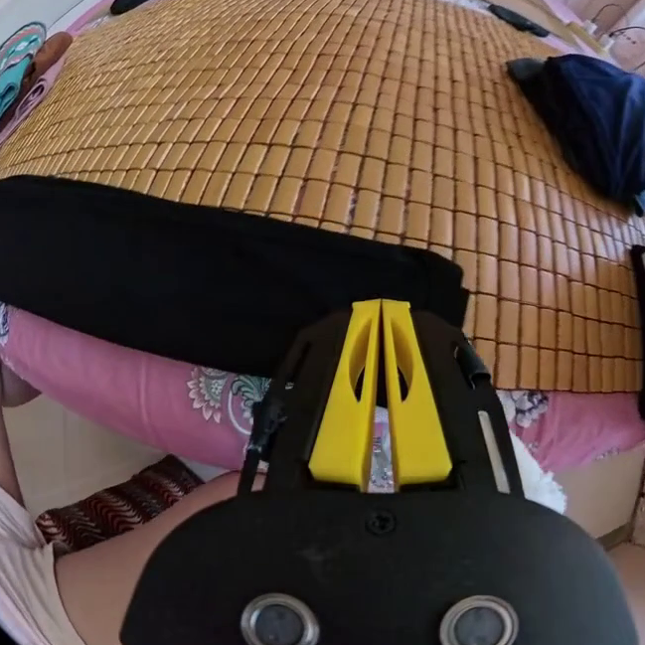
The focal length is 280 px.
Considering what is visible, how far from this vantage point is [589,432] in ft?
0.64

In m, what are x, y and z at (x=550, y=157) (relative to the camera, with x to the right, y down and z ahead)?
(0.293, -0.221, 0.242)

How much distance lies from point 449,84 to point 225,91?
304 millimetres

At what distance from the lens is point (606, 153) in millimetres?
181

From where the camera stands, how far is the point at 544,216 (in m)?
0.23

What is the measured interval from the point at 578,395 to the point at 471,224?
0.22 m

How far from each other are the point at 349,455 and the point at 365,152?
278mm

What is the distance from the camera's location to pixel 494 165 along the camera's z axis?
242 millimetres

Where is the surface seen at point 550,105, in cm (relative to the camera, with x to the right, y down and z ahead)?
(30.8, -31.3, 22.6)

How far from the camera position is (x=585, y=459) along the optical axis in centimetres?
20.8

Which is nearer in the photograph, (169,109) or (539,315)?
(539,315)

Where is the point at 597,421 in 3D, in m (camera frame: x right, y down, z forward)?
(0.295, 0.121, 0.195)

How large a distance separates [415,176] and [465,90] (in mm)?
201

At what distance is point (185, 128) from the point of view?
26.9 centimetres

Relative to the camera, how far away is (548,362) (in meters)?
0.21

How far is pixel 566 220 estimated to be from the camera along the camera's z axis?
228mm

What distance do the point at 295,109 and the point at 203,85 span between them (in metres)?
0.16

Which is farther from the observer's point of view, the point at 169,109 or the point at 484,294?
the point at 169,109

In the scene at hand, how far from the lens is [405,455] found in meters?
0.06

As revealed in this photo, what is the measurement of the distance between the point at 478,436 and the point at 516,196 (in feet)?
0.98
